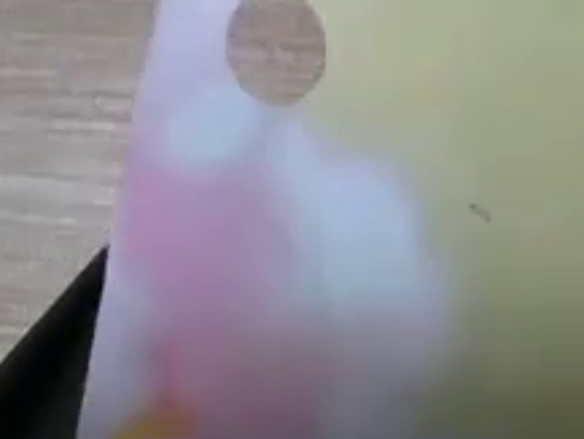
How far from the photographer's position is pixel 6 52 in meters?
0.256

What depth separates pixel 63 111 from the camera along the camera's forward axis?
0.811 feet

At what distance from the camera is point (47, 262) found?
24.0 cm

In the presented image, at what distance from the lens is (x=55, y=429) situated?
3.42 inches

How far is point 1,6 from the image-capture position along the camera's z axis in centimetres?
25.9
